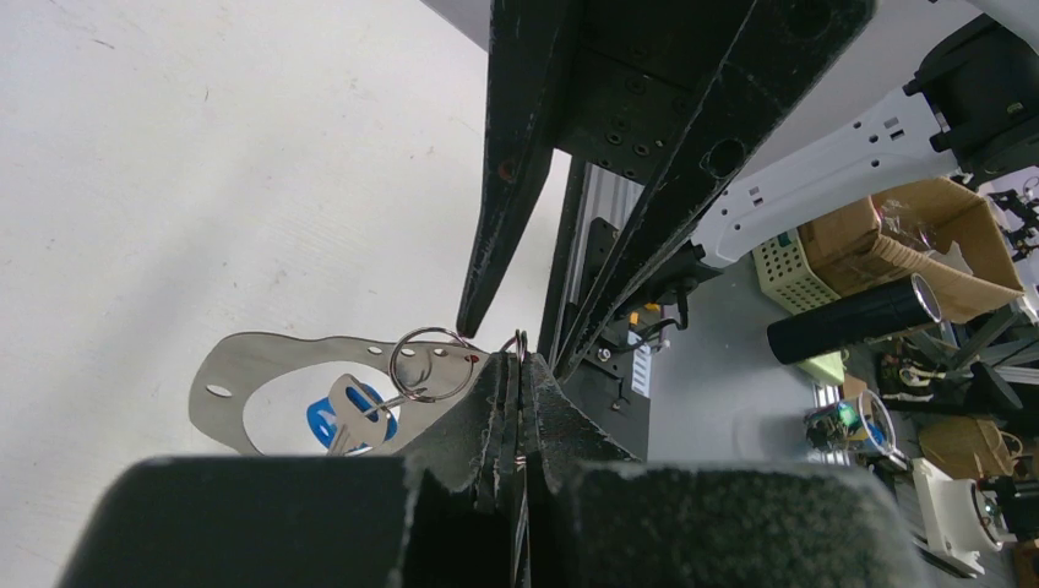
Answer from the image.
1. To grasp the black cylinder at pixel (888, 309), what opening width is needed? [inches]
Just about 2.6in.
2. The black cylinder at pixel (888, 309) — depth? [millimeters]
The black cylinder at pixel (888, 309) sits about 702mm away.
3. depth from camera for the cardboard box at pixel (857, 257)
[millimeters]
About 743mm.
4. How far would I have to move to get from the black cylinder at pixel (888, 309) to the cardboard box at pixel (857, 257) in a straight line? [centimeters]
8.4cm
